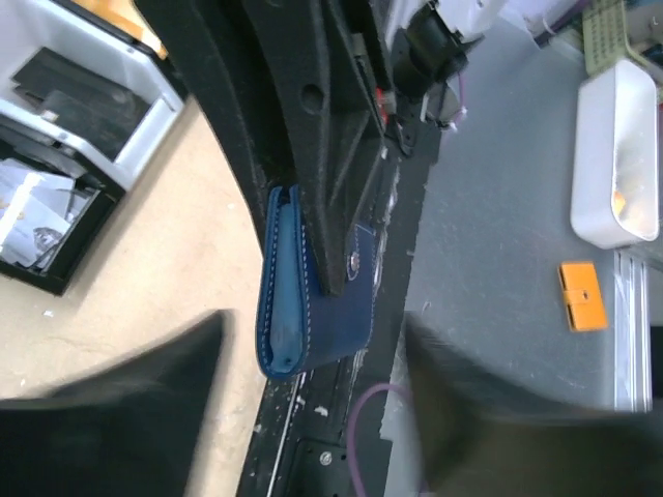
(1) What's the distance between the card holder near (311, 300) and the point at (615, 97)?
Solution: Roughly 77.3 cm in a straight line.
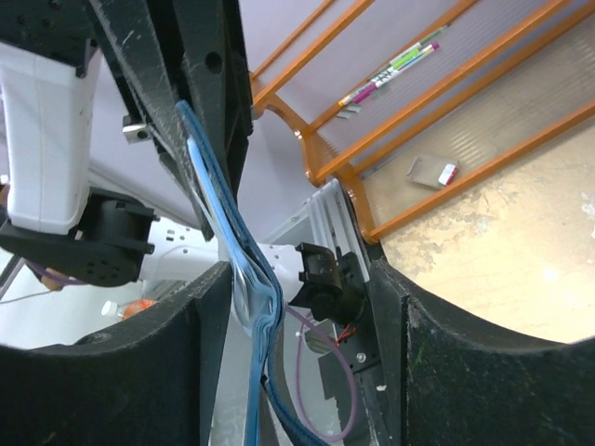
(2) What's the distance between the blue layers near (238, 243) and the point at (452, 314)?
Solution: Roughly 6.4 cm in a straight line.
